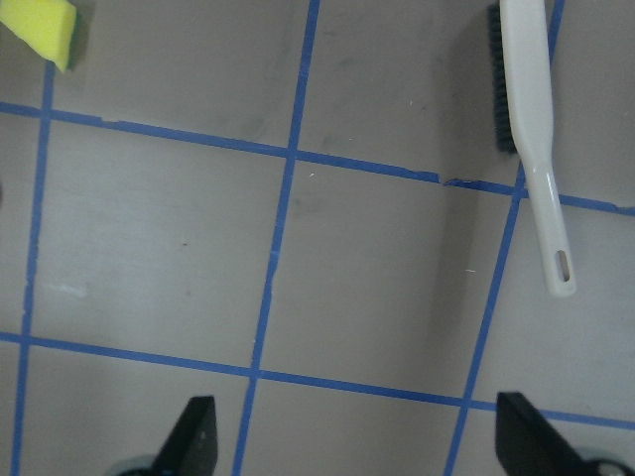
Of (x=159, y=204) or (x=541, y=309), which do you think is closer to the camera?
(x=159, y=204)

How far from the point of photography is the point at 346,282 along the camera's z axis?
488 millimetres

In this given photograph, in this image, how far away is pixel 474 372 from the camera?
1.670 ft

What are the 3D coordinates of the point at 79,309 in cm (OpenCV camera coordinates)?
(-25.7, 7.9, 48.3)

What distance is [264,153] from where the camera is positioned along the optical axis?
1.525 feet

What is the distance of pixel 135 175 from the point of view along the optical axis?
0.464 metres

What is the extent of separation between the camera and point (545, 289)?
497 millimetres

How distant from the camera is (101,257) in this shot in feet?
1.561

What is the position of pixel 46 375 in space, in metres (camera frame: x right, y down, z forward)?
(-0.299, 0.152, 0.493)

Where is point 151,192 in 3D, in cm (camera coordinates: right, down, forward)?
(-17.5, -4.3, 46.7)

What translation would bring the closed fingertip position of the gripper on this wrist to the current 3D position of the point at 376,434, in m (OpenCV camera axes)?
(0.049, 0.166, 0.357)

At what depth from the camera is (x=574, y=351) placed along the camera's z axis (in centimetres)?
50.9

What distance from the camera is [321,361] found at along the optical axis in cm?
50.1

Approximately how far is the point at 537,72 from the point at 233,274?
0.350m

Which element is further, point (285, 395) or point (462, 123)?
point (285, 395)

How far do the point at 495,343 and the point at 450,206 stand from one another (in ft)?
0.530

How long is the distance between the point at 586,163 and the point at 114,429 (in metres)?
0.584

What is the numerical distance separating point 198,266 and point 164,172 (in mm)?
103

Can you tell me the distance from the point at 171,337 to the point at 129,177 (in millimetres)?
174

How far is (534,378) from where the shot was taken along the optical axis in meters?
0.512

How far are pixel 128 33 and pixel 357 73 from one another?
226 millimetres

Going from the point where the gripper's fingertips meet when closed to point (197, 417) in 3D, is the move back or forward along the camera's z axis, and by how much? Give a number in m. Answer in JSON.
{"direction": "back", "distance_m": 0.032}

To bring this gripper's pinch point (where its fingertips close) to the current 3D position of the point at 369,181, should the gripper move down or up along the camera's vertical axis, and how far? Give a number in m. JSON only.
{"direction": "up", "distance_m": 0.115}

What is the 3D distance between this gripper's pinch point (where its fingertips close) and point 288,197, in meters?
0.331

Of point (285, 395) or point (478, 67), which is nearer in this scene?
point (478, 67)
